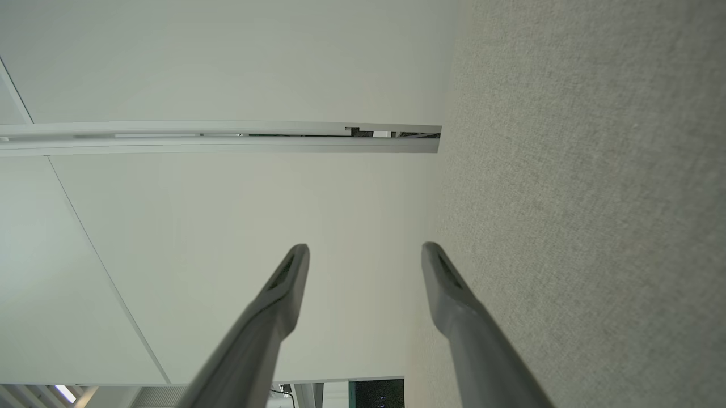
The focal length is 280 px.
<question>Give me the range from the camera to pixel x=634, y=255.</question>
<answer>Roughly 11.4 cm.</answer>
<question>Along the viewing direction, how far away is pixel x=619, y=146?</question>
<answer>12.2 cm or so.</answer>
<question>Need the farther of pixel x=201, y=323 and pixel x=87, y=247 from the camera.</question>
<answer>Pixel x=201, y=323.</answer>
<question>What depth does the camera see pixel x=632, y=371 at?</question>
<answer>About 11.4 cm.</answer>
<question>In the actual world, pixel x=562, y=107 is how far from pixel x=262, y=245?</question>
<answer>Approximately 74.1 cm.</answer>
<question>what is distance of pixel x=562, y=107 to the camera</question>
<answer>About 15.6 cm.</answer>
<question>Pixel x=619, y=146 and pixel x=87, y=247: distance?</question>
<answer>107.2 cm or so.</answer>
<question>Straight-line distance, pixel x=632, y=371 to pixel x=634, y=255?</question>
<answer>I get 5.0 cm.</answer>
